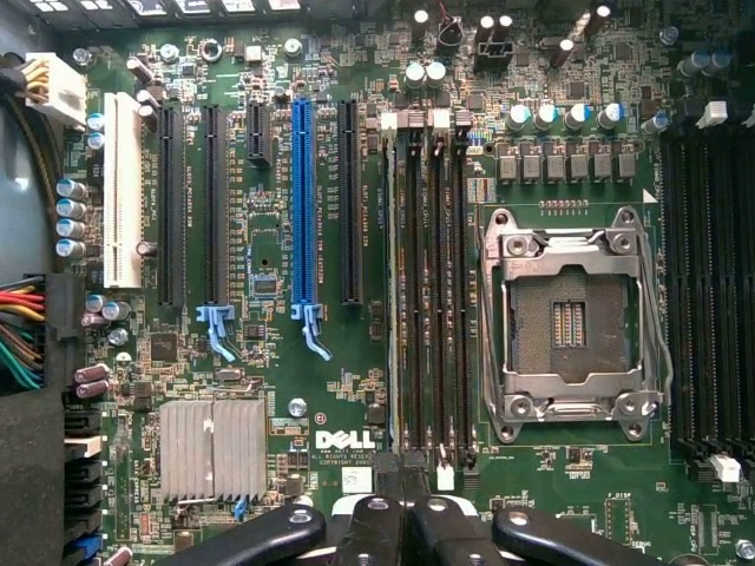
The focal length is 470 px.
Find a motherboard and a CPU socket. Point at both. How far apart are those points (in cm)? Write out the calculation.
Motherboard: pixel (360, 241), depth ≈ 21.0 cm
CPU socket: pixel (564, 333), depth ≈ 20.5 cm
Difference in the image plane ≈ 9.9 cm
Depth difference = 21.0 - 20.5 = 0.5 cm
Straight-line distance = √(difference in the image plane² + depth difference²) = √(9.9² + 0.5²) = 9.9 cm
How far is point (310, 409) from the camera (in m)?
0.210
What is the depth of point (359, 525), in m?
0.088
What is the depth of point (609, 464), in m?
0.204
